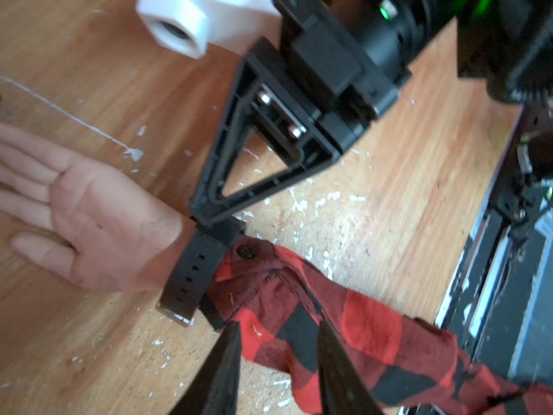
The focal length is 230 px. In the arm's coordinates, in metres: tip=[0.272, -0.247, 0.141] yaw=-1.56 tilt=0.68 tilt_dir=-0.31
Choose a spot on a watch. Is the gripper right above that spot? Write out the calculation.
Watch: pixel (191, 277)
Going straight down, the gripper lands at: (258, 304)
Error right in the image ~ -0.040 m
Error up in the image ~ 0.015 m
Image right, in the arm's axes = (cos(yaw), sin(yaw)) = (cos(-1.56), sin(-1.56)) = (0.011, -1.000)
Image up, in the arm's axes = (-sin(yaw), cos(yaw)) = (1.000, 0.011)
Move = error right * image right + error up * image up = -0.040 * (0.011, -1.000) + 0.015 * (1.000, 0.011) = (0.015, 0.040) m
Goal = tip + move = (0.272, -0.247) + (0.015, 0.040) = (0.287, -0.207) m
Length of the move = sqrt(0.015**2 + 0.040**2) = 0.043 m
Lined up (within 0.02 m)? 0.043 >= 0.02, so no
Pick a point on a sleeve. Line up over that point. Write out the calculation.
Sleeve: pixel (270, 291)
Going straight down, the gripper lands at: (258, 304)
Error right in the image ~ 0.007 m
Error up in the image ~ 0.007 m
Image right, in the arm's axes = (cos(yaw), sin(yaw)) = (cos(-1.56), sin(-1.56)) = (0.011, -1.000)
Image up, in the arm's axes = (-sin(yaw), cos(yaw)) = (1.000, 0.011)
Move = error right * image right + error up * image up = 0.007 * (0.011, -1.000) + 0.007 * (1.000, 0.011) = (0.007, -0.007) m
Goal = tip + move = (0.272, -0.247) + (0.007, -0.007) = (0.279, -0.254) m
Length of the move = sqrt(0.007**2 + (-0.007)**2) = 0.010 m
Lined up already (within 0.02 m)? 0.010 < 0.02, so yes
